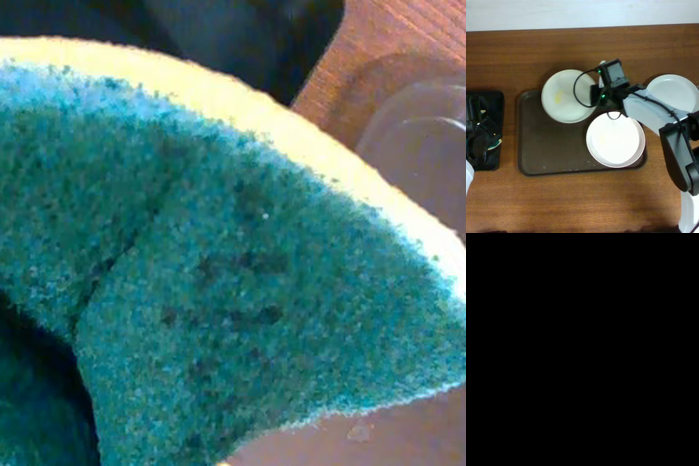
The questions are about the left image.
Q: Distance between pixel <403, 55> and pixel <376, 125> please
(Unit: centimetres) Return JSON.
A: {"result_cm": 4.2}
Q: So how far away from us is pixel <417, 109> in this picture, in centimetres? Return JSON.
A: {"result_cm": 28.8}
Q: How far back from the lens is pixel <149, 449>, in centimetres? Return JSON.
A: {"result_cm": 6.2}
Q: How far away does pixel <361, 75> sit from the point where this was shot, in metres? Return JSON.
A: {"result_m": 0.288}
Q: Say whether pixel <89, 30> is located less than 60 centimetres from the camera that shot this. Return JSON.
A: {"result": true}
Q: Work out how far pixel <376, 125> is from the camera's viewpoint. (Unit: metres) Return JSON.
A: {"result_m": 0.282}
